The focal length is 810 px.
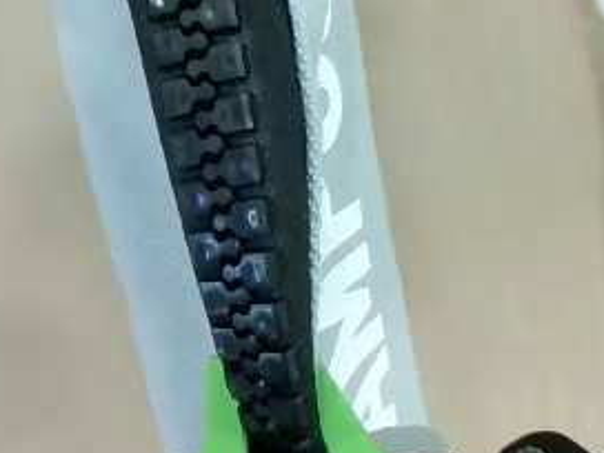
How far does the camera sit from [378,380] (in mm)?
200

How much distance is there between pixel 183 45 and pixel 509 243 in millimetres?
255

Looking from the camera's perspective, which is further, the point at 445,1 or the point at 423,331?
the point at 423,331

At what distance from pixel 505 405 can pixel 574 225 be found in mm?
92

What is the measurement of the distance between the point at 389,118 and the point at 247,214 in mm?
211

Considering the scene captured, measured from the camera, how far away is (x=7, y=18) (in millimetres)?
290

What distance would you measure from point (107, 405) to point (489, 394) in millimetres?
175

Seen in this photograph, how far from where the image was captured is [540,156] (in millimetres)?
334

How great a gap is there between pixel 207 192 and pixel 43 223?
0.716 ft

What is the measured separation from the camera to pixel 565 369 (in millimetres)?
369

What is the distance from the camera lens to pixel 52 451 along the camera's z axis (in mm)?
351

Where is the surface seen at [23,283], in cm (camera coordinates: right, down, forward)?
(-11.7, 2.5, 32.5)

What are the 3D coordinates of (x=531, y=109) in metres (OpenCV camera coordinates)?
(0.097, -0.048, 0.327)

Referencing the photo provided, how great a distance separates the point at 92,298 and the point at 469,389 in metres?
0.175

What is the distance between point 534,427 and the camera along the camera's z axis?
0.378 meters

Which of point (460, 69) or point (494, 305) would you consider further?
point (494, 305)

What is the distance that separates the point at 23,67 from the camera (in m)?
0.297

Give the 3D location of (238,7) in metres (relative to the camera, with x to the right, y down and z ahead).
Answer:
(-0.009, -0.032, 0.115)

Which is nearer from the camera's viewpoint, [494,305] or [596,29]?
[596,29]

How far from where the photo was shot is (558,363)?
368mm

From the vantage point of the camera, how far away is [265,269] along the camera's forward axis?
121mm
